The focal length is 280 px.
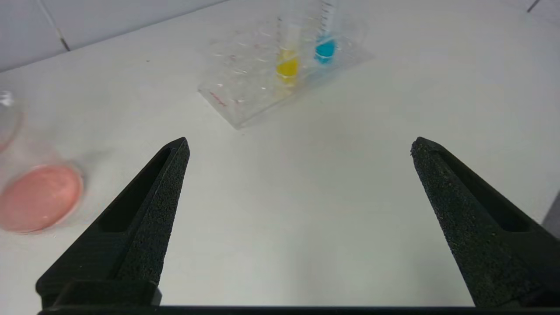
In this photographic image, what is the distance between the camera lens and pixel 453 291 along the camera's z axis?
26.8 centimetres

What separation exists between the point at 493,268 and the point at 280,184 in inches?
9.92

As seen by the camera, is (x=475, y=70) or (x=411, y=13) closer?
(x=475, y=70)

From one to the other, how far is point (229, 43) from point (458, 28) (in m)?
0.449

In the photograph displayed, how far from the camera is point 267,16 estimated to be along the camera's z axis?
507mm

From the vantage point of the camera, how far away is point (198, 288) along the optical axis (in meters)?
0.251

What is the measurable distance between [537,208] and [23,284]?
0.536 meters

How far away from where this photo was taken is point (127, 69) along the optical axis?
1.305 feet

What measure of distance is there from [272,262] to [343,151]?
16.3 cm

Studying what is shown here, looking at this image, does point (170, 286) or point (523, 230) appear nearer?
point (523, 230)

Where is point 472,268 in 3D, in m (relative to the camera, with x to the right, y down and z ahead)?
(0.056, 0.033, 0.081)

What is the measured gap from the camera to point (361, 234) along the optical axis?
294 millimetres

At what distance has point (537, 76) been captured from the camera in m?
0.483

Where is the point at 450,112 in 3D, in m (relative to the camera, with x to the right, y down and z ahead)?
(0.256, -0.064, 0.413)

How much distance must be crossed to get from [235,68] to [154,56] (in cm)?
12.2

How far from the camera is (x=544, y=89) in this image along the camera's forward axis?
0.464 metres

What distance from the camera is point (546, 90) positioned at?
46.3 centimetres

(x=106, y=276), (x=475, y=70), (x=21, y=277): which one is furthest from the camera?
(x=475, y=70)

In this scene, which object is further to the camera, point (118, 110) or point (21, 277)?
point (118, 110)

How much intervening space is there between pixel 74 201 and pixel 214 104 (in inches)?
7.44

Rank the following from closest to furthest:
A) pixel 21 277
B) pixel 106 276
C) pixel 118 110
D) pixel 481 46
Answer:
1. pixel 106 276
2. pixel 21 277
3. pixel 118 110
4. pixel 481 46

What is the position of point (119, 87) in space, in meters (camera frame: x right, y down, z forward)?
(-0.212, -0.092, 0.377)

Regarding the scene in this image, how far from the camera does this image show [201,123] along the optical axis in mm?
357
